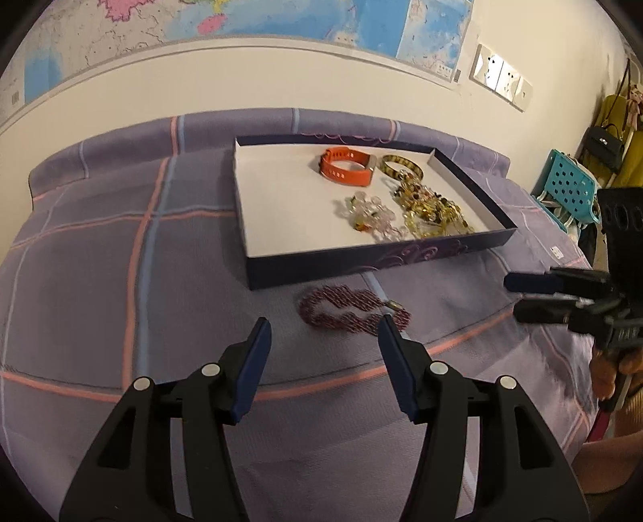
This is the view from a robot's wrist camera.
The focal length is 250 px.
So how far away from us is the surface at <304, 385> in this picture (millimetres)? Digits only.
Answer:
119
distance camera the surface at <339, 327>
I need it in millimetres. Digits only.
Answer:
147
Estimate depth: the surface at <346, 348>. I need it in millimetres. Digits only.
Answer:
138
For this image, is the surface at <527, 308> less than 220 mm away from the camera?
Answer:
yes
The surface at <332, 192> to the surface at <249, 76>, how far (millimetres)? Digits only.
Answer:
212
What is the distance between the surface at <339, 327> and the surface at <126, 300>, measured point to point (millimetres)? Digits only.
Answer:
142
